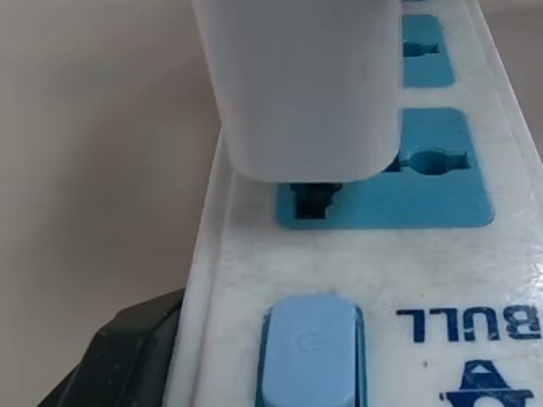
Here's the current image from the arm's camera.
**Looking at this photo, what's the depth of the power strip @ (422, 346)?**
7.8 cm

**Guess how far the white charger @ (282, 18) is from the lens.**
7.3 cm

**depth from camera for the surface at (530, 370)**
7.4 cm

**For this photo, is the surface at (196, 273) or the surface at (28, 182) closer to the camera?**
The surface at (196, 273)

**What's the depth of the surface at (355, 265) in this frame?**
9.0 cm

